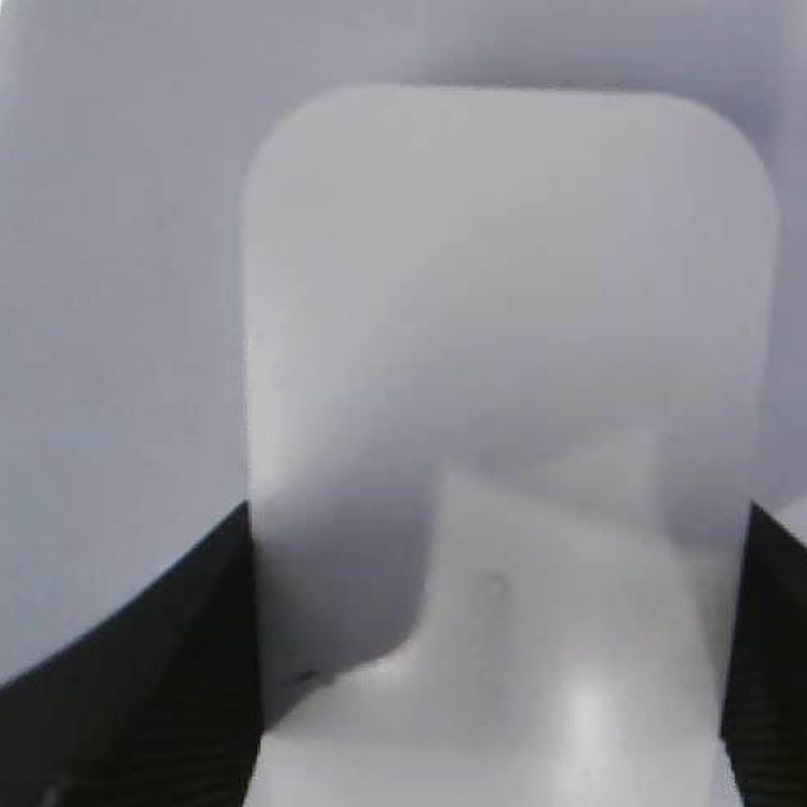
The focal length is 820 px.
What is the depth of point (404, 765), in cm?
11.3
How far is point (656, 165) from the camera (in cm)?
9.4
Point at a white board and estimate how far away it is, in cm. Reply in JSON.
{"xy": [91, 254], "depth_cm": 12.7}
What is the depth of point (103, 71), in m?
0.12
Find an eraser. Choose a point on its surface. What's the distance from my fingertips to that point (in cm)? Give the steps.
Where the fingertips would meet: at (490, 545), depth ≈ 12.1 cm
Eraser: at (501, 369), depth ≈ 10.0 cm
Forward = object depth - fingertip depth = 10.0 - 12.1 = -2.1 cm
Right of the fingertips ≈ 0.2 cm
Down from the fingertips ≈ -2.6 cm
Total distance = sqrt(forward^2 + right^2 + down^2) = sqrt((-2.1)^2 + 0.2^2 + (-2.6)^2) = 3.3 cm
